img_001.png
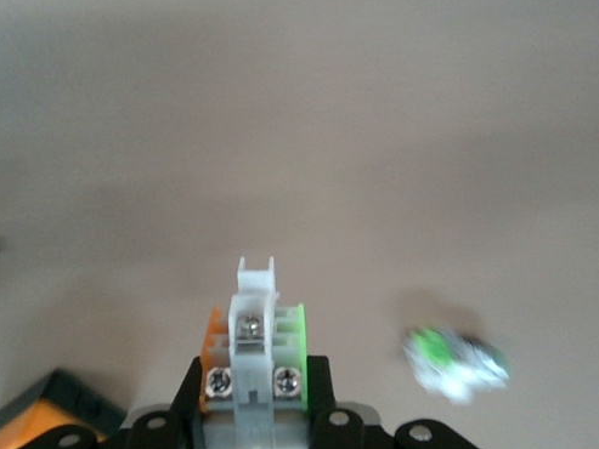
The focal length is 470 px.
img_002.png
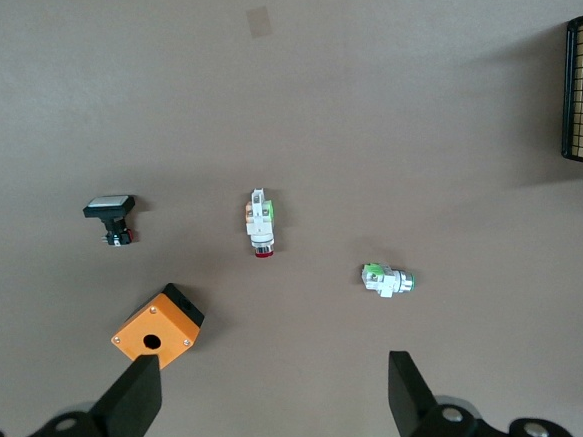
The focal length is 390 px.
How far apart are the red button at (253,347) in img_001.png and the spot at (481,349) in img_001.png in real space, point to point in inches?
10.4 in
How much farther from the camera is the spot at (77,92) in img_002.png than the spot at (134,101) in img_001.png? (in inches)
8.2 in
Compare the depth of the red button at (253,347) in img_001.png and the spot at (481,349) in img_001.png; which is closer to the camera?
the red button at (253,347) in img_001.png
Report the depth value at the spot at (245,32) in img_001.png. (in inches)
9.3 in
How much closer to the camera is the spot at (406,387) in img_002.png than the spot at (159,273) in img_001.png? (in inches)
7.3 in
